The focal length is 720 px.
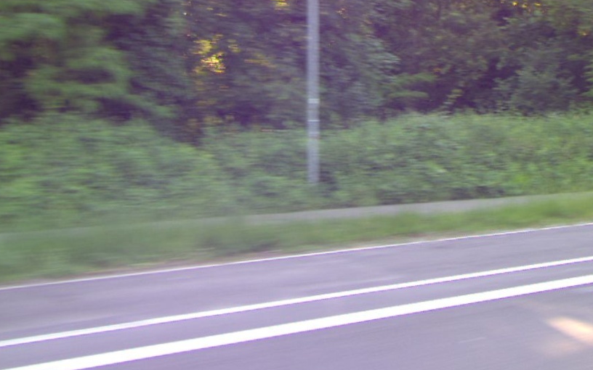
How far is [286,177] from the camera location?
13.2 metres

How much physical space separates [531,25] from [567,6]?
160 centimetres

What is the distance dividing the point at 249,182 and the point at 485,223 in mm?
4550

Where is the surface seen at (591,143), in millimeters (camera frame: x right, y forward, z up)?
(7608, 18499, 1047)

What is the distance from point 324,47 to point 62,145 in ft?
33.0

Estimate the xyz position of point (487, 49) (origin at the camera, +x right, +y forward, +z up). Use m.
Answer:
(7.89, 29.20, 5.37)

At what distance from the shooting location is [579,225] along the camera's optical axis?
33.2 ft

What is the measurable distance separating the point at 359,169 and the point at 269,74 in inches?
177

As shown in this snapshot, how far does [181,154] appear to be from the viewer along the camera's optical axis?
527 inches

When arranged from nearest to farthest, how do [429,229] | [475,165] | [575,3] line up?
1. [429,229]
2. [475,165]
3. [575,3]

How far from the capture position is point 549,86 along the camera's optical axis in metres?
26.0

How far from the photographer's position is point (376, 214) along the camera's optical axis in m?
10.2

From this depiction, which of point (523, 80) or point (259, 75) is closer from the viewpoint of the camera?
point (259, 75)

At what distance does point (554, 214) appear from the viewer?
11.4 meters

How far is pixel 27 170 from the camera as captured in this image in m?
11.5

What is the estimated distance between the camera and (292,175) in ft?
44.6

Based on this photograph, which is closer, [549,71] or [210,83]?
[210,83]

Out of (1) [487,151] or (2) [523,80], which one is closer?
(1) [487,151]

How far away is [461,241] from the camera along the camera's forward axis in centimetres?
887

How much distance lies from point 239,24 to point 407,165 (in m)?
5.92

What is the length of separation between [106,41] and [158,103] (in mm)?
1656

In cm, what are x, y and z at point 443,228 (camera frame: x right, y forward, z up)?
(201, 990, -56)

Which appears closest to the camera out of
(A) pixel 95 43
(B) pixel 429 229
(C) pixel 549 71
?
(B) pixel 429 229
